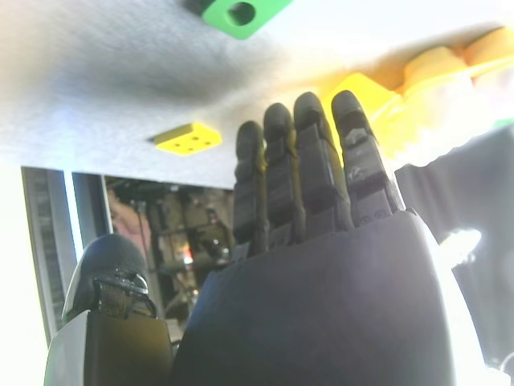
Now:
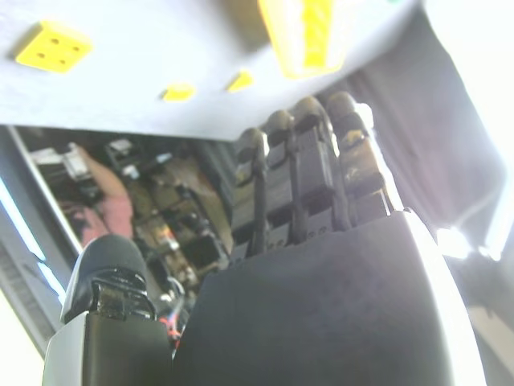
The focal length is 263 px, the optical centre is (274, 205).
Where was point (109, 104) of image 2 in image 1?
[203, 169]
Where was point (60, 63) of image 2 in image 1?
[188, 150]
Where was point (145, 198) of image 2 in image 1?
[177, 212]
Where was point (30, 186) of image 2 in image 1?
[95, 206]
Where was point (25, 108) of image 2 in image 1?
[134, 167]
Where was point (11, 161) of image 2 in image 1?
[87, 178]
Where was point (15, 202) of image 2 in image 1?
[79, 221]
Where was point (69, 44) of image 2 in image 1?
[204, 140]
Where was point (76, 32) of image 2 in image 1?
[215, 131]
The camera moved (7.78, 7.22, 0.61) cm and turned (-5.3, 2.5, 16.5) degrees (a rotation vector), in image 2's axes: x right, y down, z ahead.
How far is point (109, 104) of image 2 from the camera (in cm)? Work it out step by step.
In image 1: (203, 169)
Lens distortion: small
Corrected for the turn = (203, 169) rotated by (5.3, -2.5, -16.5) degrees = (179, 168)
Parallax in x = 179 - 109 = 70 px
Pixels from centre = 179 - 274 = -95 px
Depth = (focal length * move right - pixels from centre * move ahead) / parallax = (263 * 7.78 - (-95) * 0.61) / 70 = (2046.14 - (-57.95)) / 70 = 2104.09 / 70 = 30.1 cm
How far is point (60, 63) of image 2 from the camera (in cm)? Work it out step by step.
In image 1: (188, 150)
Lens distortion: small
Corrected for the turn = (188, 150) rotated by (5.3, -2.5, -16.5) degrees = (157, 153)
Parallax in x = 157 - 60 = 97 px
Pixels from centre = 157 - 274 = -117 px
Depth = (focal length * move right - pixels from centre * move ahead) / parallax = (263 * 7.78 - (-117) * 0.61) / 97 = (2046.14 - (-71.37)) / 97 = 2117.51 / 97 = 21.8 cm
